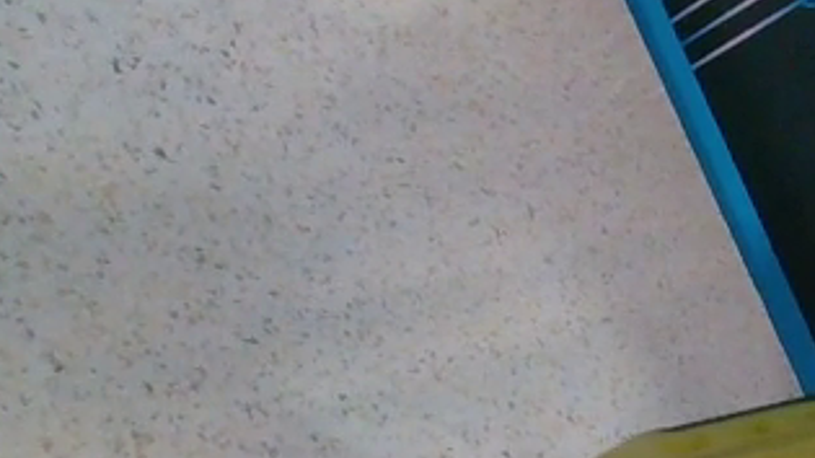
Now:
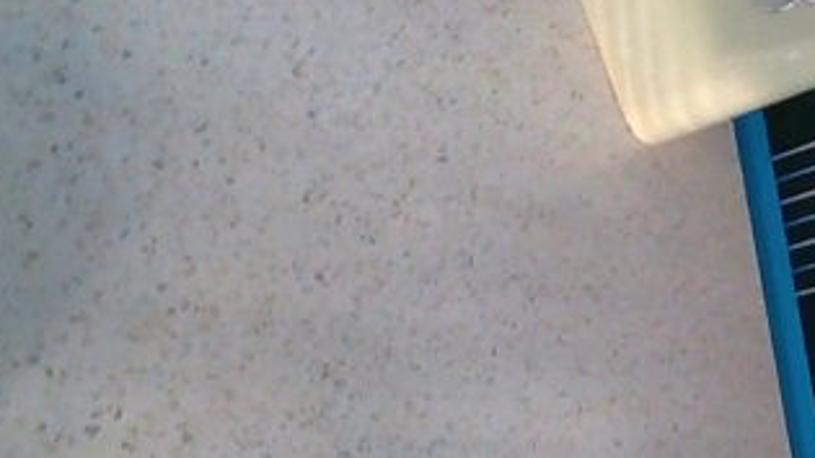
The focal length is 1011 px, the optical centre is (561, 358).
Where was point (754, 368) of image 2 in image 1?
[669, 152]
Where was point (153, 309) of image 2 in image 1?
out of view
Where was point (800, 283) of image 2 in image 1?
[693, 54]
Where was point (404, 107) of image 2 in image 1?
out of view
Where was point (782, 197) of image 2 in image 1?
out of view
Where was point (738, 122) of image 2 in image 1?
out of view
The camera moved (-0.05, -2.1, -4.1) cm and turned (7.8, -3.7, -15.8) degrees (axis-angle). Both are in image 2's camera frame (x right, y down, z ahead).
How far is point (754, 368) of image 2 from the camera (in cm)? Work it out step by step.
Same point in image 1: (669, 152)
Lens distortion: small
With the camera's turn undone = (669, 152) rotated by (-7.8, 3.7, 15.8) degrees = (766, 335)
Parallax in y = 335 - 368 = -33 px
Pixels from centre = 335 - 358 = -23 px
Depth = (focal length · move down - pixels from centre · move ahead) / parallax = (1011 · (-2.1) - (-23) · (-4.1)) / (-33) = (-2123.1 - 94.3) / (-33) = -2217.4 / (-33) = 67.2 cm
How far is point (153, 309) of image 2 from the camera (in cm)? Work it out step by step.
Same point in image 1: out of view, so can't triangulate
Estimated depth ≈ 32.7 cm
